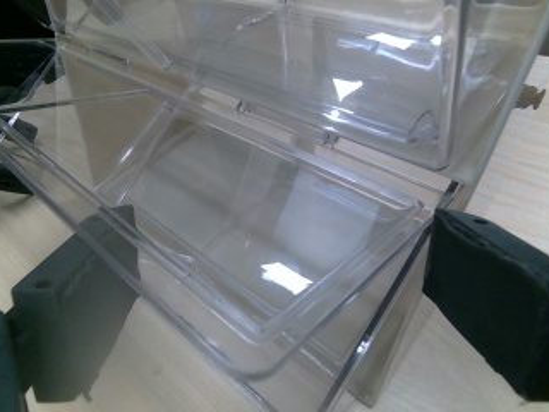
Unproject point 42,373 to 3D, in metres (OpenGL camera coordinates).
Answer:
(-0.043, -0.031, -0.066)

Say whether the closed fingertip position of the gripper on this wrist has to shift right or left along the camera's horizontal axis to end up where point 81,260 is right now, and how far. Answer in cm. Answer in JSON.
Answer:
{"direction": "left", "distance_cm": 3.9}

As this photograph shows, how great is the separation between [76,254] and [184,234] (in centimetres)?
20.4

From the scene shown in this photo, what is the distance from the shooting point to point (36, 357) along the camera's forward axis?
0.064 metres

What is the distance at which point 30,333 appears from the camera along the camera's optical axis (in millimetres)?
63

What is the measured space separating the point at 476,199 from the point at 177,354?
0.228 metres

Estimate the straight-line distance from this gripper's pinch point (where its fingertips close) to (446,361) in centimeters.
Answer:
14.6

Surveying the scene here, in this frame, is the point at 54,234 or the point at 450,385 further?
the point at 54,234

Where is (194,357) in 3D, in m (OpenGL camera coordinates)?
(-0.046, -0.088, -0.213)

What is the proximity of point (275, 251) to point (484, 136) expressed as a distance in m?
0.154

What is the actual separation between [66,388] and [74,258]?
0.080ft

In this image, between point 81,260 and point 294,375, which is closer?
point 81,260

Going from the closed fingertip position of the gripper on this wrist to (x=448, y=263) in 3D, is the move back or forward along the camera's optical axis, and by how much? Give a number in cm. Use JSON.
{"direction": "back", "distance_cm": 2.1}

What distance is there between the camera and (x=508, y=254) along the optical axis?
0.077m

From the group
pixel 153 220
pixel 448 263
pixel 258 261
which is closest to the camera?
pixel 448 263

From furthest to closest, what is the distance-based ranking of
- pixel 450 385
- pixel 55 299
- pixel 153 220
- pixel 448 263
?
pixel 153 220
pixel 450 385
pixel 448 263
pixel 55 299

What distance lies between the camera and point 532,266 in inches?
2.85

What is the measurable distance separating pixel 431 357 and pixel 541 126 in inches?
9.39

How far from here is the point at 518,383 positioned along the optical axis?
0.075 m

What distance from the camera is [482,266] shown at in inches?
3.21

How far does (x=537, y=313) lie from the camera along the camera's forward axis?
7.0 cm

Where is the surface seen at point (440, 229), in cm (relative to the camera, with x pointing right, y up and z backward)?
(4.0, -0.6, -9.3)

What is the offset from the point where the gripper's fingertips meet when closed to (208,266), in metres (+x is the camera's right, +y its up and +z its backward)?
(-0.046, -0.035, -0.139)

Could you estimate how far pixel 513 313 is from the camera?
7.5cm

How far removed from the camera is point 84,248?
7.4 cm

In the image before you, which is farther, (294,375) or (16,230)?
(16,230)

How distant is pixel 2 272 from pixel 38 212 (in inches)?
2.43
